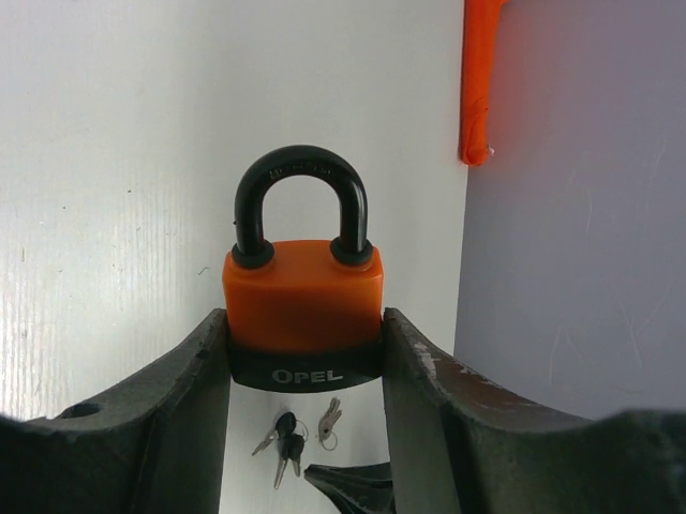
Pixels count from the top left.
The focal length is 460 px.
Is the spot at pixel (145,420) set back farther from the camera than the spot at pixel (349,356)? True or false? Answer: false
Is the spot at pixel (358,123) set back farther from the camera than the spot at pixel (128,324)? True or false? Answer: true
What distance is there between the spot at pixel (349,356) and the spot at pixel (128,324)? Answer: 21.9 cm
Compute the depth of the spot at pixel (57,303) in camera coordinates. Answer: 25.5 cm
